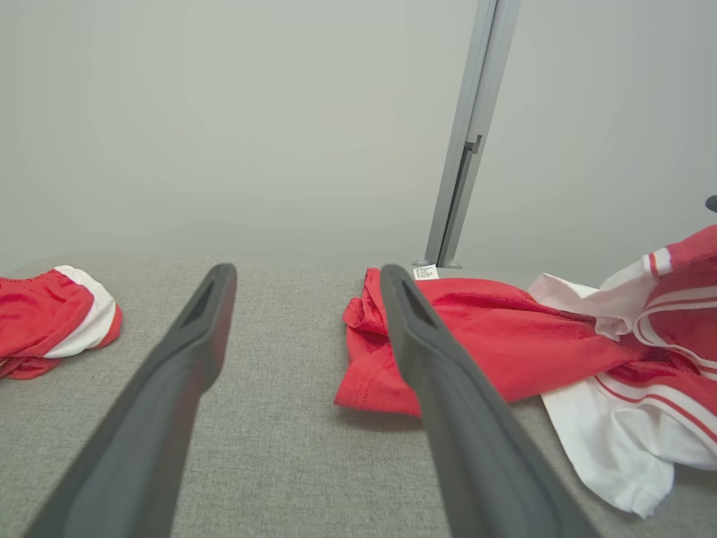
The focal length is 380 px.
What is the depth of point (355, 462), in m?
0.227
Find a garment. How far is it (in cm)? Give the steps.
Pixel: (656, 413)
Opposite edges: (652, 253), (714, 470)
Size in the image = sqrt((714 - 652)^2 + (470 - 253)^2) = 226 px
Real size ≈ 14.2 cm
Distance = focal length * real size / size in the image = 380 * 14.2 / 226 = 23.9 cm
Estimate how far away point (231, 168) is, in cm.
72.4
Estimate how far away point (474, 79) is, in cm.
65.7
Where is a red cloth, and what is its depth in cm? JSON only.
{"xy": [520, 336], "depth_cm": 29.8}
